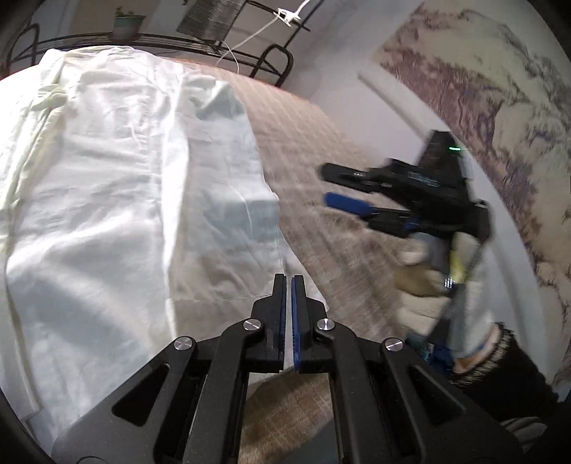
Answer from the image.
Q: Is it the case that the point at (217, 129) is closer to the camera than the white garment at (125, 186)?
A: No.
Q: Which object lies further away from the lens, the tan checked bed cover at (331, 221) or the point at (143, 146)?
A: The tan checked bed cover at (331, 221).
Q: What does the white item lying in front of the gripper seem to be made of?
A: It seems to be made of soft, thin fabric.
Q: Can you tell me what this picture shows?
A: A black gripper is held over a white garment spread on a tan, finely patterned cloth, while another black gripper device, blurred, comes in from the right.
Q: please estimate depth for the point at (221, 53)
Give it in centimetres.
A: 78.5 centimeters.
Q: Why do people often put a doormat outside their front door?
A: To wipe dirt off shoes
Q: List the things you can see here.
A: A white garment, a tan patterned cloth, black gripper fingers, a second blurred black gripper device, a black metal frame and a white cable.
